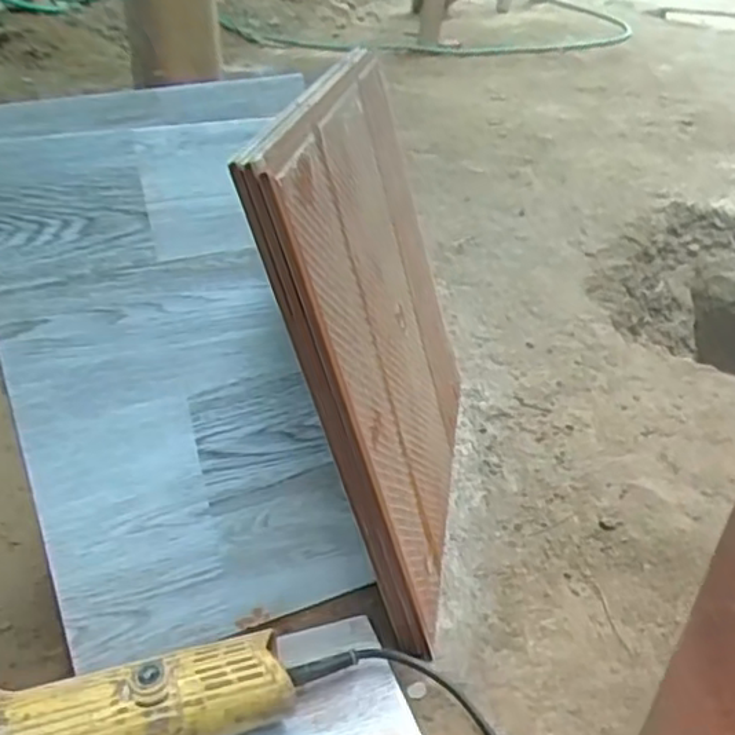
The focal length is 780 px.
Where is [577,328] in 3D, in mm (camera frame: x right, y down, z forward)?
(298, -56, 1101)

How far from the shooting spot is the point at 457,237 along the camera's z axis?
1373 mm

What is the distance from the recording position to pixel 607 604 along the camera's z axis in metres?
0.669

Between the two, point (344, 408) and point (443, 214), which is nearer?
point (344, 408)

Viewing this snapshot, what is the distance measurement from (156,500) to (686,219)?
1339 millimetres

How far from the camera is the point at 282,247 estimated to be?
44.8 centimetres

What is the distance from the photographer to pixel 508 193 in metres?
1.598

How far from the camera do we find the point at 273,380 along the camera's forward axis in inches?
24.70

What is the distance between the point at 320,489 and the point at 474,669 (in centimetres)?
18.7

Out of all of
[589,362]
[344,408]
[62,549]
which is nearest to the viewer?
[344,408]

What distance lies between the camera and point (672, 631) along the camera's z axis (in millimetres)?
650

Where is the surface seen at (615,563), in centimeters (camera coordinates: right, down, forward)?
(22.8, 18.0, 71.1)

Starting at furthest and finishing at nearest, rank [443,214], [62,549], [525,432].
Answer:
[443,214] > [525,432] > [62,549]

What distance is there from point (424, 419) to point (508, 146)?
1.332 meters

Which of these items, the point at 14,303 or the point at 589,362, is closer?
the point at 14,303

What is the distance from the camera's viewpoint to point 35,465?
0.556 metres

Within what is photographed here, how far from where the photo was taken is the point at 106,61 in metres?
2.255

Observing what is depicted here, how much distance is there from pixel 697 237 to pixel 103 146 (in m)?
1.314

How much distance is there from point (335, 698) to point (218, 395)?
0.243m

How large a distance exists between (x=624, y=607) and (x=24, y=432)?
505 millimetres

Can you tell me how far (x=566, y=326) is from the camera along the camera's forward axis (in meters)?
1.109

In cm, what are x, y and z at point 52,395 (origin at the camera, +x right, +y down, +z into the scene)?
(-22.6, 2.0, 55.6)

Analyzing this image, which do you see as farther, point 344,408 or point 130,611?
point 130,611
